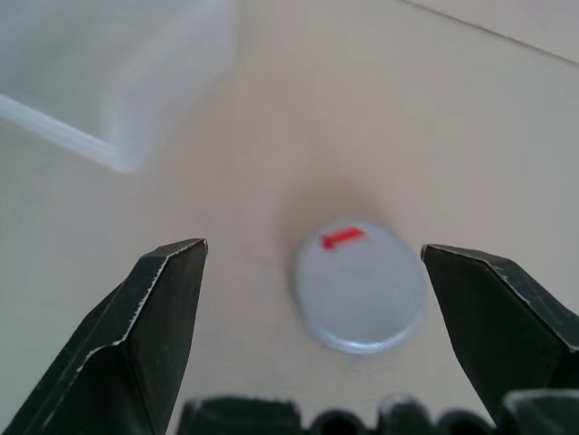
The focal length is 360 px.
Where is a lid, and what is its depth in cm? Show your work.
Location: (360, 289)
Edge pixels: (360, 221), (360, 353)
Span in pixels = 353 - 221 = 132 px
Actual span ~ 5.8 cm
Distance = focal length * actual span / span in pixels = 360 * 5.8 / 132 = 15.8 cm
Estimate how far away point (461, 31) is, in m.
0.28
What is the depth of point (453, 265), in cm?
8.7
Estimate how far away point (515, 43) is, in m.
0.27
